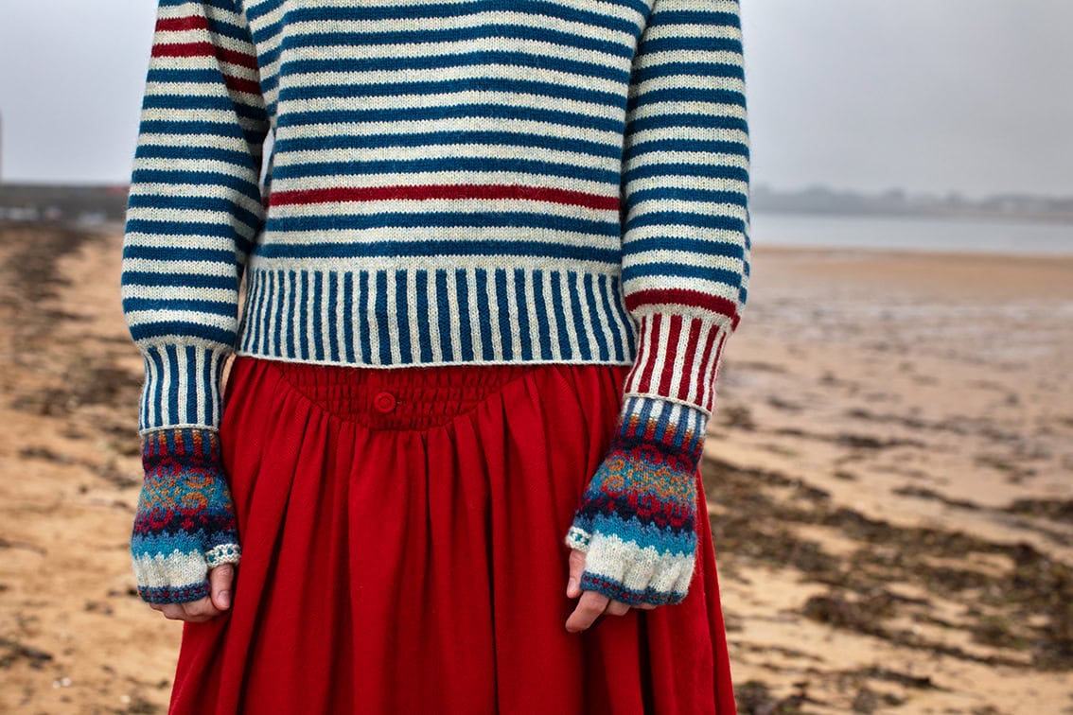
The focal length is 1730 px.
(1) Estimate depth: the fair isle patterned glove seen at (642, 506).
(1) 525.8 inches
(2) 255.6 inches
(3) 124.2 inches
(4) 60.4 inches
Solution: (4) 60.4 inches
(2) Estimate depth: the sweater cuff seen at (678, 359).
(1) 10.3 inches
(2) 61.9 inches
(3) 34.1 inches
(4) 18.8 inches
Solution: (2) 61.9 inches
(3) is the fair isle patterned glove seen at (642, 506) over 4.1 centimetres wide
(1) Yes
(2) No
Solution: (1) Yes
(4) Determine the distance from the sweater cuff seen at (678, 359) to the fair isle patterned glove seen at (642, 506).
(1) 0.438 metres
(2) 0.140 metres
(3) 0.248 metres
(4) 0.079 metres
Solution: (2) 0.140 metres
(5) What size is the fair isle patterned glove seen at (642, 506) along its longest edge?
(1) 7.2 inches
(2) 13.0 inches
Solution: (1) 7.2 inches
